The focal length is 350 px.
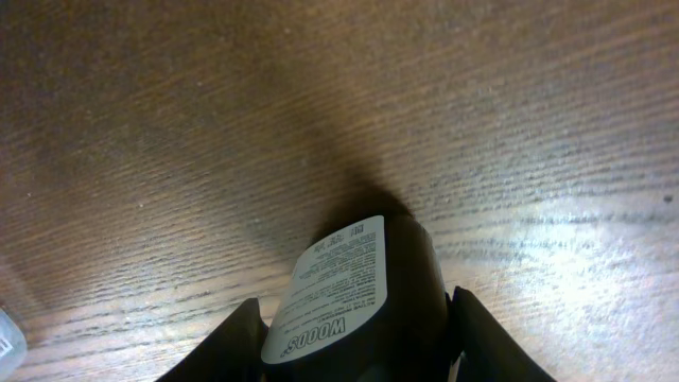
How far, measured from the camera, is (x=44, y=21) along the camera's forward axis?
0.375ft

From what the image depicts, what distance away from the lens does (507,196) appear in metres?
0.122

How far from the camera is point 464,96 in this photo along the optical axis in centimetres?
11.2

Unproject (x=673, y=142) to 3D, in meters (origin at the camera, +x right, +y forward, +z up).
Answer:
(0.110, 0.111, 0.015)

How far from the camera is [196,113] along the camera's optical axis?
12.1 cm

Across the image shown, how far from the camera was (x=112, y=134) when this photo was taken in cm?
12.7

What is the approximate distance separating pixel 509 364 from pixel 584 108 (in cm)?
9.0

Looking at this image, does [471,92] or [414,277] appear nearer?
[414,277]

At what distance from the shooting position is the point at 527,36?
0.104m

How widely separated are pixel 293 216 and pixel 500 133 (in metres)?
0.079

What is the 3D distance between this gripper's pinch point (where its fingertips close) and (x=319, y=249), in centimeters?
2.2

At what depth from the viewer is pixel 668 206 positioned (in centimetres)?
11.9

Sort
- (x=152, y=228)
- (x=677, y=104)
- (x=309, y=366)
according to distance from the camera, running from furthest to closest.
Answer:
(x=152, y=228), (x=677, y=104), (x=309, y=366)

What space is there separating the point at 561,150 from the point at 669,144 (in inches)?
1.31

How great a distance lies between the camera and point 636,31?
10.1 cm

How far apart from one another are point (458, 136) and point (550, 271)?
0.216ft

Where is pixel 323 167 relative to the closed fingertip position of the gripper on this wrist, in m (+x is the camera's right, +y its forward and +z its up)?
(-0.005, 0.030, 0.043)

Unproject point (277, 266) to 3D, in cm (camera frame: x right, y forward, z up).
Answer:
(-2.4, 14.1, -3.2)

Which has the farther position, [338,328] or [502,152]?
[502,152]

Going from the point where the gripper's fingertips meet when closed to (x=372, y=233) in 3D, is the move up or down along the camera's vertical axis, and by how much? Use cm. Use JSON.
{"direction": "up", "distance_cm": 2.2}

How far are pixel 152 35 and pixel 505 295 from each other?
16.1cm

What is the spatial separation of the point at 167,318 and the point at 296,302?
0.099 m

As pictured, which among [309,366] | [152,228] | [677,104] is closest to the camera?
[309,366]

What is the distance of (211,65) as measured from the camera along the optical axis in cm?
11.5

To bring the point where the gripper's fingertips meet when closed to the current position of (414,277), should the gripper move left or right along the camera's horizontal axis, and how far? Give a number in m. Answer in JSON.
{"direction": "right", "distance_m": 0.019}

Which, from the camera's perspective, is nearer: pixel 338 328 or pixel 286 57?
pixel 338 328

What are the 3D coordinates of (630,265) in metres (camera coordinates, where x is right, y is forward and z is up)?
(0.110, 0.128, -0.029)
